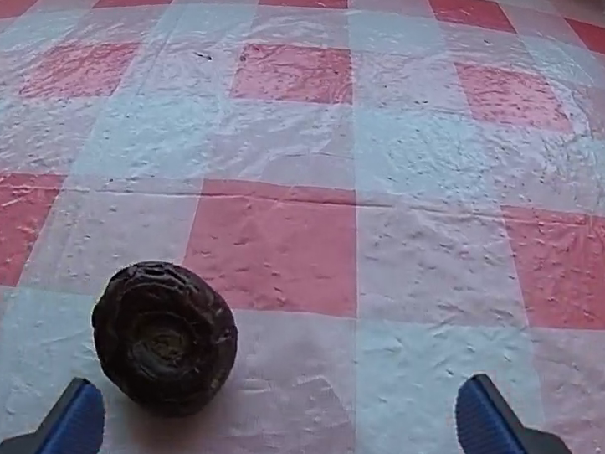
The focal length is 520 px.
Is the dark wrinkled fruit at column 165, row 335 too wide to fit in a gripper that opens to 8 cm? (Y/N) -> N.
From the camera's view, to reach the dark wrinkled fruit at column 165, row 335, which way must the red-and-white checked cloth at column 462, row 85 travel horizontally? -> Left.
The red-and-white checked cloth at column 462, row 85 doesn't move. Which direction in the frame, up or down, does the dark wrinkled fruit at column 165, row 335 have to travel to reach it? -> Up.
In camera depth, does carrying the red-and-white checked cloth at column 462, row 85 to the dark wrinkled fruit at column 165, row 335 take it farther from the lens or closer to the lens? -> Closer.
